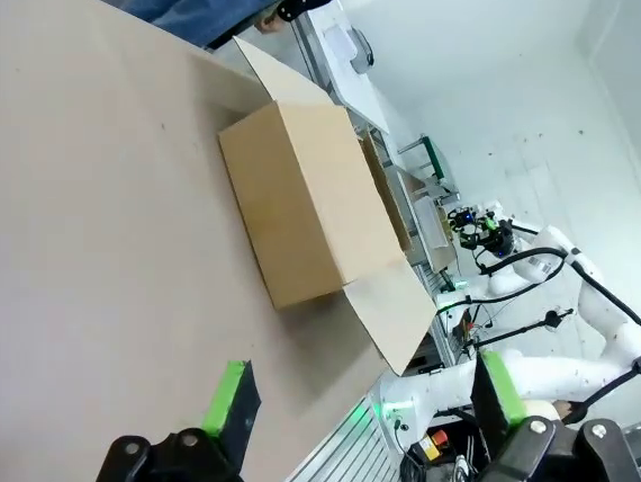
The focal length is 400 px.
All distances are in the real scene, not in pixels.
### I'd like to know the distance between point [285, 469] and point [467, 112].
135 inches

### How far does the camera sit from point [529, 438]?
3 inches

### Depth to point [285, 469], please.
16 inches

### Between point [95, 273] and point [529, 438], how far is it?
13 inches

